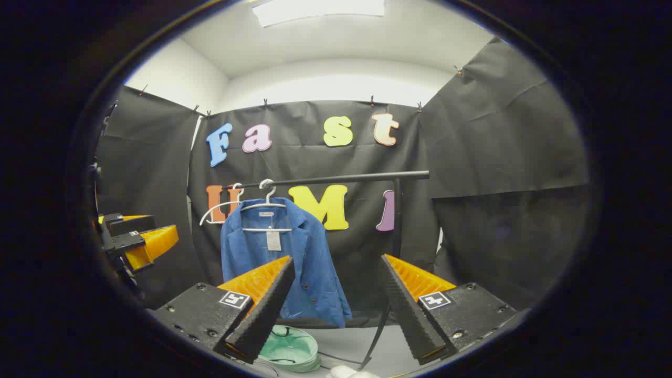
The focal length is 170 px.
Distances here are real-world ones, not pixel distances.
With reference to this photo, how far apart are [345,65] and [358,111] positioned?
2.820 ft

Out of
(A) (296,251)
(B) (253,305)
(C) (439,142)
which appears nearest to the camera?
(B) (253,305)

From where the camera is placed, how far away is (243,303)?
0.198 feet

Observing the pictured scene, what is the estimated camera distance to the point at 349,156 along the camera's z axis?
1.032 meters

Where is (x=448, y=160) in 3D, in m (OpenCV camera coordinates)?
(0.597, -0.196, 0.754)

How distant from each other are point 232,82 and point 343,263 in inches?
89.62

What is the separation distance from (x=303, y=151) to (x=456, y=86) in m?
1.004

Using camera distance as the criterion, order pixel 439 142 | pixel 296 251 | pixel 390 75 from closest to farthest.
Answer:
pixel 296 251
pixel 439 142
pixel 390 75

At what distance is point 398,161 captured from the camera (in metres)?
1.015

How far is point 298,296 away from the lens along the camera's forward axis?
1.757 feet

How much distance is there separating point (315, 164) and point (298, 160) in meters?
0.110

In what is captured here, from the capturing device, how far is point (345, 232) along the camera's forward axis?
3.219ft

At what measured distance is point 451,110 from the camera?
633 mm

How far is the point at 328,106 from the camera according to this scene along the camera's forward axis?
104.6 cm

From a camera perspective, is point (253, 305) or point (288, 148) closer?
point (253, 305)

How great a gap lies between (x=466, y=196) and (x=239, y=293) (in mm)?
879

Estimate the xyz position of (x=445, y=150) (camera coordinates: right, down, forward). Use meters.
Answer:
(0.595, -0.265, 0.765)

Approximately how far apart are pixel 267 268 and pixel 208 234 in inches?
47.21

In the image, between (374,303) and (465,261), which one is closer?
(465,261)

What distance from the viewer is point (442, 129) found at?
2.471 ft

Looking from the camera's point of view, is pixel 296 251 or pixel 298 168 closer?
pixel 296 251

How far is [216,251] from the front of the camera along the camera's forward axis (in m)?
0.913

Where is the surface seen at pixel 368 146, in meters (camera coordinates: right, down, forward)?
(0.200, -0.338, 1.030)
